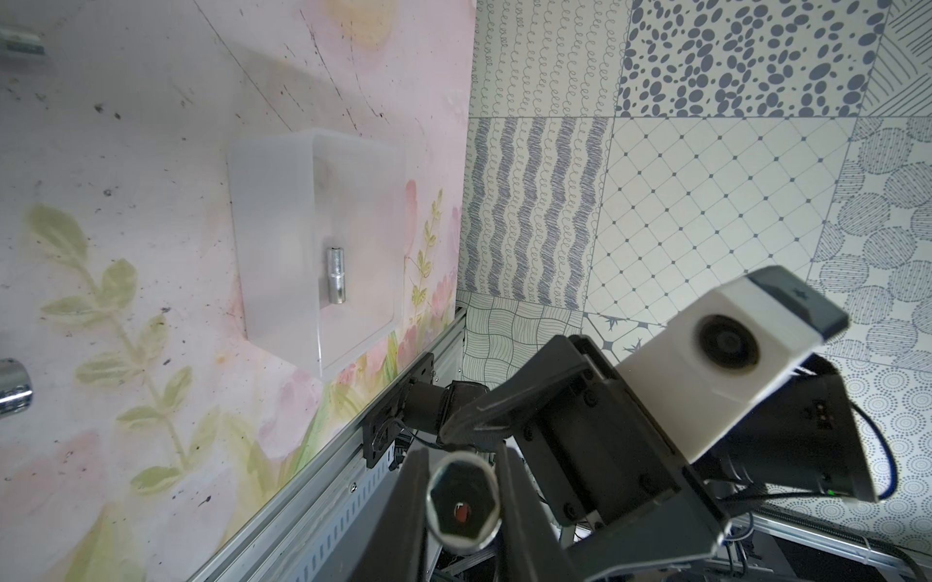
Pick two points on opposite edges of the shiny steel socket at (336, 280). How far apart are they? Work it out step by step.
Real size ~ 4.9 cm
Endpoints: (335, 247), (337, 304)
Size in the image = sqrt((337 - 335)**2 + (304 - 247)**2) = 57 px
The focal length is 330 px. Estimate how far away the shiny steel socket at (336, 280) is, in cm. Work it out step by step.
Distance = focal length * real size / size in the image = 330 * 4.9 / 57 = 28.4 cm
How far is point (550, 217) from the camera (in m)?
0.678
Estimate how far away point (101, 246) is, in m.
0.154
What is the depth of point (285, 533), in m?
0.300
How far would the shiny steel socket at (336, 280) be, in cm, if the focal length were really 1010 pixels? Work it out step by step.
Distance = focal length * real size / size in the image = 1010 * 4.9 / 57 = 86.8 cm
